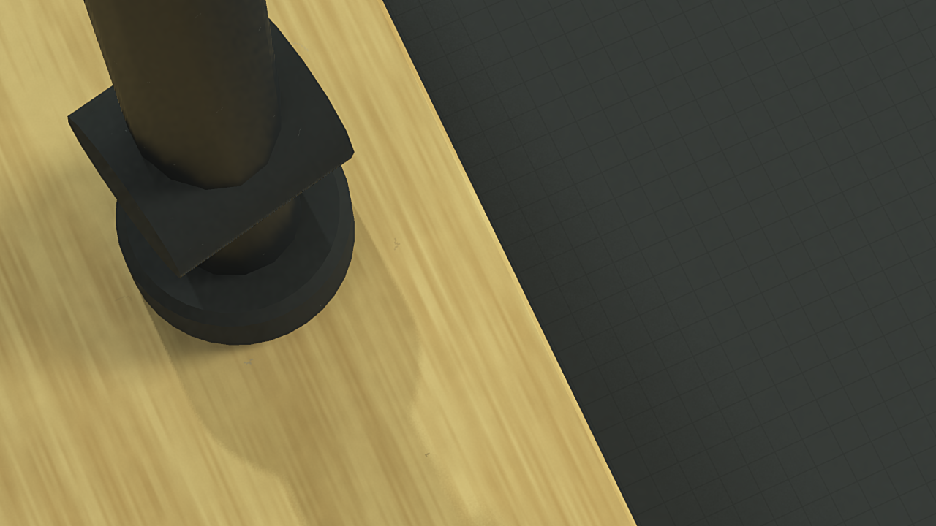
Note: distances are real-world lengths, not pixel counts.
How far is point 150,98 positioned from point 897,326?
1156 mm

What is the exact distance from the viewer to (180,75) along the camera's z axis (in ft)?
2.588

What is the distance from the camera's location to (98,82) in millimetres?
1063

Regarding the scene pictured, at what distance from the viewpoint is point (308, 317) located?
1.027 metres

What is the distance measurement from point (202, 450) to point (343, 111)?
14.0 centimetres

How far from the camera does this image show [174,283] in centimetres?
100.4

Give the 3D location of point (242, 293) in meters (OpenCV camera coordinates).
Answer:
(-0.081, 0.011, 1.003)

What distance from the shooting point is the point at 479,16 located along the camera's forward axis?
1965mm

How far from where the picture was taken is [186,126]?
835 mm

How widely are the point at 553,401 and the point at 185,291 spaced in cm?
14.1

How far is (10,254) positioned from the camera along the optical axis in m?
1.044

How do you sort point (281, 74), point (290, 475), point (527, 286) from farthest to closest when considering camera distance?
point (527, 286) → point (290, 475) → point (281, 74)

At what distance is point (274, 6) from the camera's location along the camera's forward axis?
3.513 feet

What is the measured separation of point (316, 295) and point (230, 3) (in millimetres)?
270

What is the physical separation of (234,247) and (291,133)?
0.076 m

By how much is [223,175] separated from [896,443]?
106.2cm

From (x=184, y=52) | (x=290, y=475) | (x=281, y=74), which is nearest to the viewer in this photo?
(x=184, y=52)

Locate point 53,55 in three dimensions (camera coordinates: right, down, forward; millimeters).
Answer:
(-158, -79, 1066)

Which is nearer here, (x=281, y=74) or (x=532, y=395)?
(x=281, y=74)

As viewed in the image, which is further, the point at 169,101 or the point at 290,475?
the point at 290,475

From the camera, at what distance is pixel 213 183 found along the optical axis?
0.898 meters

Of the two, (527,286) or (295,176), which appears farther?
(527,286)

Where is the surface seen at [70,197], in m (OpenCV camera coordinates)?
(-0.149, -0.025, 1.050)
